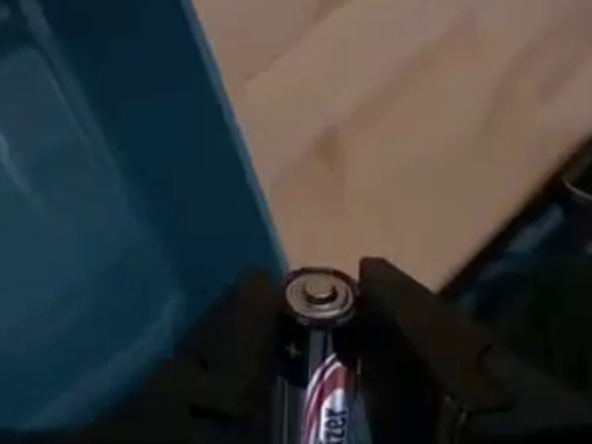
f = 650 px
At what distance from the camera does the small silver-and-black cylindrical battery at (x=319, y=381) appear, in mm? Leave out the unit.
98
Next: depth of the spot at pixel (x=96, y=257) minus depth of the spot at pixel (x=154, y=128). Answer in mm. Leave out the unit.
43
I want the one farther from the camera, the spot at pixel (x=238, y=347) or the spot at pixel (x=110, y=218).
spot at pixel (x=110, y=218)
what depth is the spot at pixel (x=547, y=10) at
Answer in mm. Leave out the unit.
353
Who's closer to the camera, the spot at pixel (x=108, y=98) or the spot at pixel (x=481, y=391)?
spot at pixel (x=481, y=391)
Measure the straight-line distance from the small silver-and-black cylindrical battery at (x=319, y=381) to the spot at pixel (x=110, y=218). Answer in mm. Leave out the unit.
161
